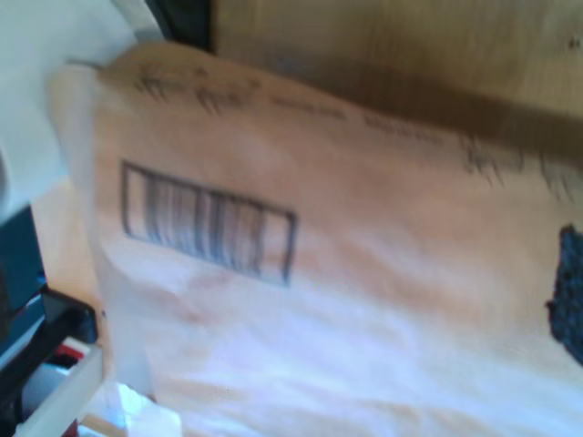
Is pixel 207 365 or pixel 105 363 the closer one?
pixel 207 365

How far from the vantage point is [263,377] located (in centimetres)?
29.8

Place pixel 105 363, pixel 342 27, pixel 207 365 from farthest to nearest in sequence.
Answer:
pixel 105 363 > pixel 207 365 > pixel 342 27

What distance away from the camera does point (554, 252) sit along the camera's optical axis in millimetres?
189

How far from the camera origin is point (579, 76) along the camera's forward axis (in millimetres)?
201

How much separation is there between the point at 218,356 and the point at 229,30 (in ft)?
0.537

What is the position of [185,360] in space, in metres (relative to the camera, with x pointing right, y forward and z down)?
(-0.059, 0.314, 0.078)

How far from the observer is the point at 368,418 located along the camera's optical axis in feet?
0.934

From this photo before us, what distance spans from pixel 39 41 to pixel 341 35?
0.126 m

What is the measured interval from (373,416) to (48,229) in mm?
273

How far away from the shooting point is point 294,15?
0.233 meters

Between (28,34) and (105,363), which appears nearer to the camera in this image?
(28,34)

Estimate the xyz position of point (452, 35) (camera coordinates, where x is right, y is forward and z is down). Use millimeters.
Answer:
(62, 212, -71)

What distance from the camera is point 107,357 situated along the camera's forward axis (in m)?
0.482

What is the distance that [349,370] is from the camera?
26.0cm

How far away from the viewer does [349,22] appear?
22.5 cm

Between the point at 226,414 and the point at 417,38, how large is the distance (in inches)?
9.57

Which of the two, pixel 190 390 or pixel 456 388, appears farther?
pixel 190 390

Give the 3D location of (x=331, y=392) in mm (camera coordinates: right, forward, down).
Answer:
(21, 282, 86)

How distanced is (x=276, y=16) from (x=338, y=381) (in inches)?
6.70

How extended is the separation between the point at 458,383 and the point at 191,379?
16.1 centimetres

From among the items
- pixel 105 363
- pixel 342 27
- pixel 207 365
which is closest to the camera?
pixel 342 27

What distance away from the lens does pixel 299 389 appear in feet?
0.958
